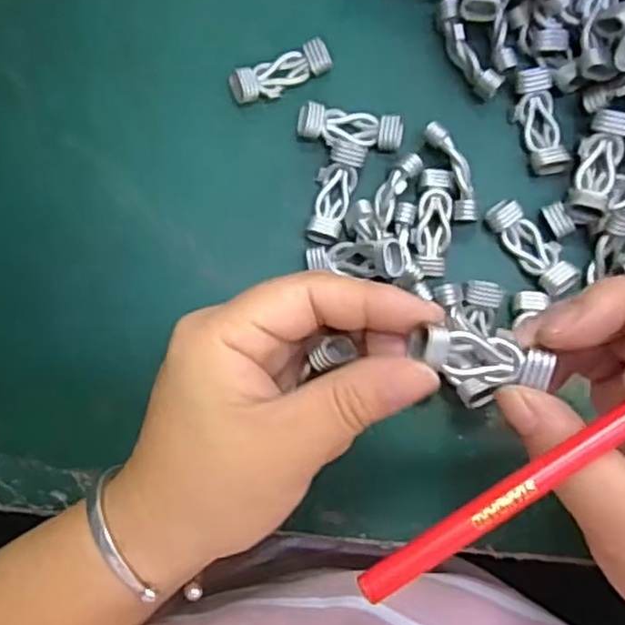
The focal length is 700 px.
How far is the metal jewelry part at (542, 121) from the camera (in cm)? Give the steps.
Opposite edges: (524, 69), (551, 175)
Real span: about 4.8 cm
Apparent span = sqrt((551 - 524)^2 + (175 - 69)^2) = 109 px
Distance from the camera = focal length * real span / apparent span = 700 * 4.8 / 109 = 30.8 cm
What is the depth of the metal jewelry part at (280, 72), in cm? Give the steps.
Opposite edges: (231, 94), (330, 55)
Real span: about 4.8 cm
Apparent span = sqrt((330 - 231)^2 + (94 - 55)^2) = 106 px
Distance from the camera = focal length * real span / apparent span = 700 * 4.8 / 106 = 31.7 cm
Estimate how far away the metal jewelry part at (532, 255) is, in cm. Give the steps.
Opposite edges: (491, 208), (573, 291)
Real span: about 5.0 cm
Apparent span = sqrt((573 - 491)^2 + (291 - 208)^2) = 117 px
Distance from the camera = focal length * real span / apparent span = 700 * 5.0 / 117 = 29.9 cm
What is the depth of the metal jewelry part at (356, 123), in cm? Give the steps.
Opposite edges: (297, 120), (402, 138)
Real span: about 4.7 cm
Apparent span = sqrt((402 - 297)^2 + (138 - 120)^2) = 107 px
Distance from the camera = focal length * real span / apparent span = 700 * 4.7 / 107 = 30.7 cm
